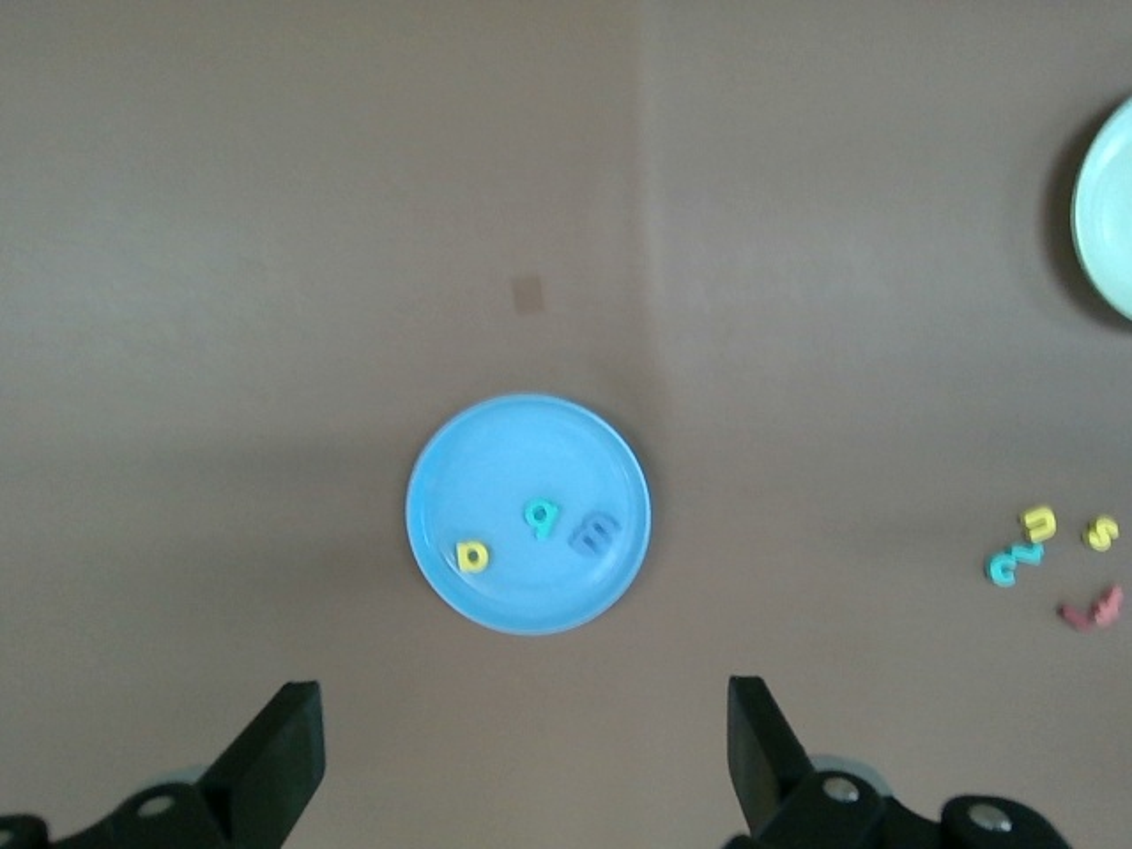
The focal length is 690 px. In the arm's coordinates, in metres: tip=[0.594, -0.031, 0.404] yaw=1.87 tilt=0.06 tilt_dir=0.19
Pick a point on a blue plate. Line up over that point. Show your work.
Blue plate: at (527, 513)
Where the gripper would land: (562, 435)
Gap right in the image ≈ -0.030 m
Gap up in the image ≈ -0.065 m
Image right, in the arm's axes = (cos(yaw), sin(yaw)) = (cos(1.87), sin(1.87)) = (-0.295, 0.956)
Image up, in the arm's axes = (-sin(yaw), cos(yaw)) = (-0.956, -0.295)
Move = gap right * image right + gap up * image up = -0.030 * (-0.295, 0.956) + (-0.065) * (-0.956, -0.295) = (0.071, -0.010) m
Target = tip + move = (0.594, -0.031) + (0.071, -0.010) = (0.665, -0.041) m
Length of the move = sqrt(0.071^2 + (-0.010)^2) = 0.072 m
Lined up before the move (within 0.02 m)? 0.072 >= 0.02, so no
